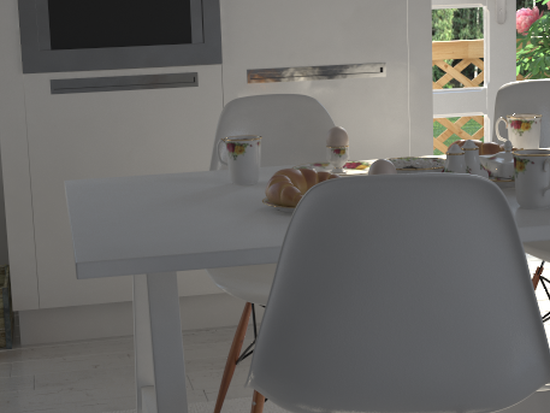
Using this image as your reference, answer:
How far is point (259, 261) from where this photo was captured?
1602mm

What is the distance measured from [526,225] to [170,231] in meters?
0.57

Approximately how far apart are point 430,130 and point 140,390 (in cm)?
158

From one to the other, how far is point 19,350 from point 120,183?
1255mm

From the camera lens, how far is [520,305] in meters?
1.48

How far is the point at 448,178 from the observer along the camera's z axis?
136 cm

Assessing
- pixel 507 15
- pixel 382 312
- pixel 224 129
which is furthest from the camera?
pixel 507 15

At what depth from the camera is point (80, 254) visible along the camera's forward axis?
159cm

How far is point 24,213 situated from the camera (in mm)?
3250

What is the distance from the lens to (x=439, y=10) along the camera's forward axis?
13.3m

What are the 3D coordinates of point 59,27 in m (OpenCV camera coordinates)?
(-0.65, -0.54, 3.18)

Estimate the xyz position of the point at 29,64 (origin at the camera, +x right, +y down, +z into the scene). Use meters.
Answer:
(-0.74, -0.43, 3.16)

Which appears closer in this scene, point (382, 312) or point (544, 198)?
point (382, 312)

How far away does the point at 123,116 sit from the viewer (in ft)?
10.7

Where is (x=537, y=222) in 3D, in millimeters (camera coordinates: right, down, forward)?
(417, 24, 1715)

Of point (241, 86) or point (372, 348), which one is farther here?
point (241, 86)

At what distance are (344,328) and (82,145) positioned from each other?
1944 millimetres

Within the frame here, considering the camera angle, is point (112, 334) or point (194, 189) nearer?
point (194, 189)

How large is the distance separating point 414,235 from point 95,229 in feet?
2.00

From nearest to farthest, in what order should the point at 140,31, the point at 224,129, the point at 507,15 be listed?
1. the point at 224,129
2. the point at 140,31
3. the point at 507,15

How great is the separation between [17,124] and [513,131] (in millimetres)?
1544

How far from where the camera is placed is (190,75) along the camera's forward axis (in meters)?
3.28

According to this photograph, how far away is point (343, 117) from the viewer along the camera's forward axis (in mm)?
3413
